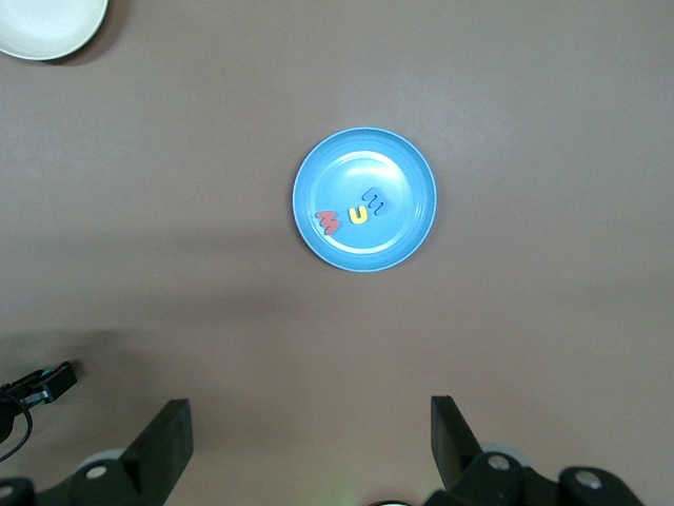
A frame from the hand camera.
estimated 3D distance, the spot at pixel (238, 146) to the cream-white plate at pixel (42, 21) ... 29.3 centimetres
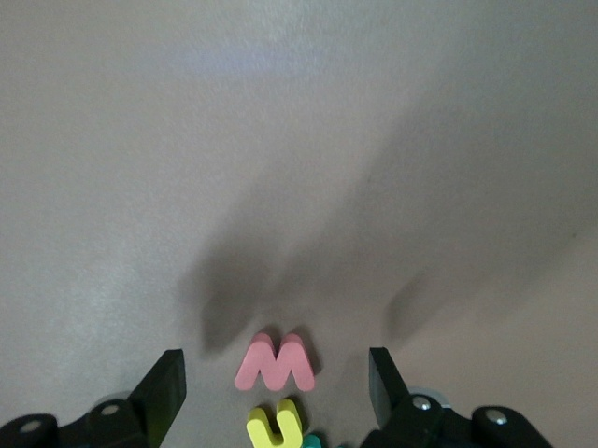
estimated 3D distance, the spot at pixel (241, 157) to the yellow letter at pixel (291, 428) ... 12.6 centimetres
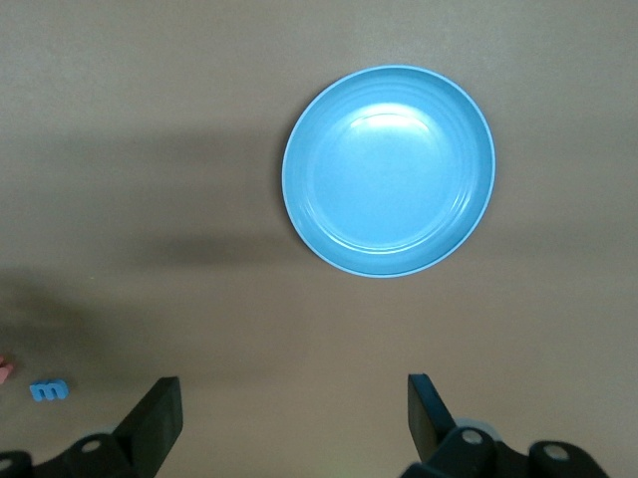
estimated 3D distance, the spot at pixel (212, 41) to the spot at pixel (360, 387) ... 40.2 centimetres
